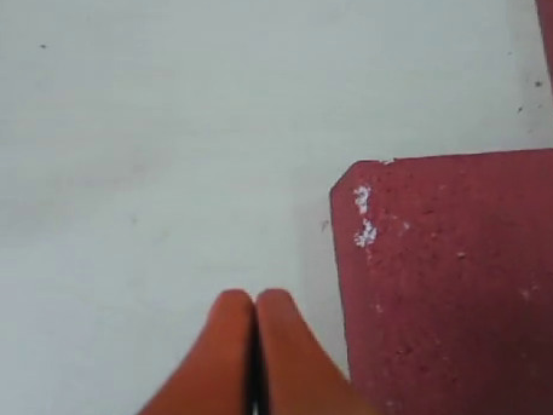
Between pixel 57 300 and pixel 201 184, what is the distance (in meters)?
0.085

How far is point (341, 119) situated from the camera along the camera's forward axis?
1.009 ft

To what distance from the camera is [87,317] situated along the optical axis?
0.883 feet

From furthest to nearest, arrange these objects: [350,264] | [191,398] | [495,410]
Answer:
[350,264]
[495,410]
[191,398]

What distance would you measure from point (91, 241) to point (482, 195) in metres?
0.175

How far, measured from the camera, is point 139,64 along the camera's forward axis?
0.300m

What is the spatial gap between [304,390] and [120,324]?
0.674 feet

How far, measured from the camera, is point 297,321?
0.335 ft

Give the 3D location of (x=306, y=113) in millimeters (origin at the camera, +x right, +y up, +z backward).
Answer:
(16, 49, -306)

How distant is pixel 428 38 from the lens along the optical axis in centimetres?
32.5

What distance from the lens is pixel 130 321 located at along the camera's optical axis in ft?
0.890

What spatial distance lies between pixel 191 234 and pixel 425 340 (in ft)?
0.376

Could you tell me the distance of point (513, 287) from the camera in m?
0.249

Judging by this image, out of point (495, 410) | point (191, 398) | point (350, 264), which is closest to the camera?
point (191, 398)

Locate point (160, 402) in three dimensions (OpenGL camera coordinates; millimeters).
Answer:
(-15, -25, -78)

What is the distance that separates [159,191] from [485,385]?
163mm

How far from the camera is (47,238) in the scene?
27.4 cm

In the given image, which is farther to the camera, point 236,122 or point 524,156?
point 236,122

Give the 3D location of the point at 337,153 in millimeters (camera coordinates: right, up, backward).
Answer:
(31, 28, -303)

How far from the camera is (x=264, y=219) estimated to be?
29.0 cm

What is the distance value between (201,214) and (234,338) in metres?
0.194

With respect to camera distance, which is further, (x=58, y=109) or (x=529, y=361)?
(x=58, y=109)
